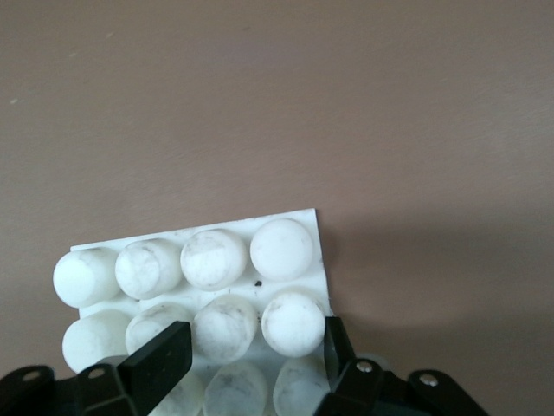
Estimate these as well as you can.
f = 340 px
dist the point at (121, 167) to the point at (68, 362) (inches): 3.9
the point at (302, 237) camera depth (inches): 6.0
camera range to the point at (68, 362) (inches): 6.2
the point at (465, 324) or the point at (334, 378) farther away: point at (465, 324)
the point at (121, 167) or the point at (186, 347) in front: point at (186, 347)
distance from camera to the point at (129, 297) (inches): 6.5
range the point at (129, 297) to the point at (465, 324) (inches): 6.3
d(the point at (302, 237), the point at (334, 378)) (inches): 2.3
